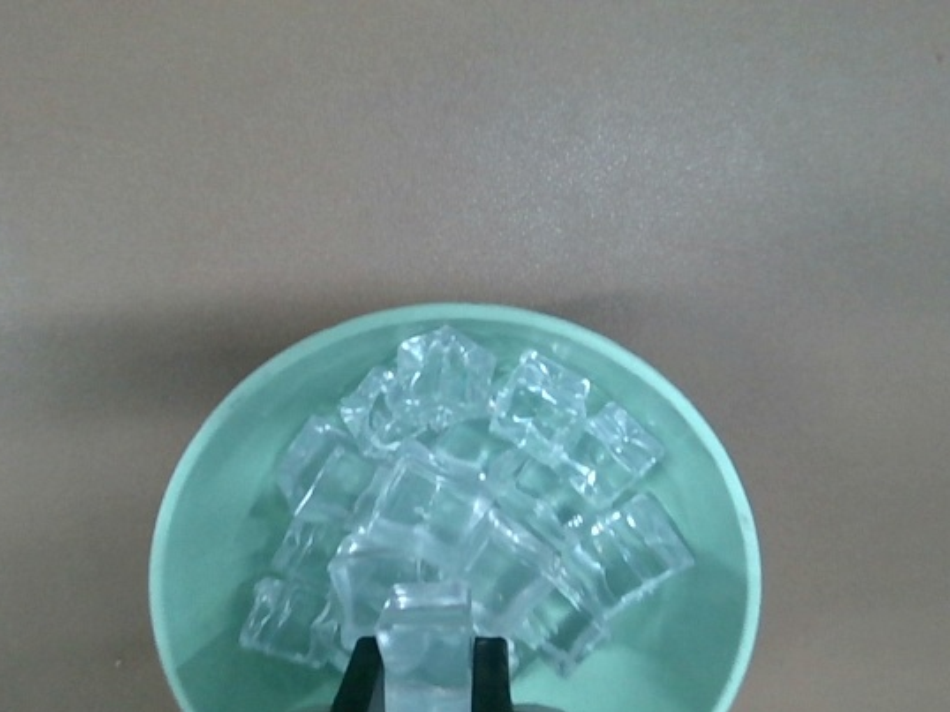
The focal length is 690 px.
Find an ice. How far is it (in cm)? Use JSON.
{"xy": [426, 635], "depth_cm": 14.8}
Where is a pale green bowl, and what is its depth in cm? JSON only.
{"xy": [670, 672], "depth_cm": 16.6}
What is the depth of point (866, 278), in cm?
18.6
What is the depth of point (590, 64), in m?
0.17
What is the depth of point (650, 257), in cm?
18.4
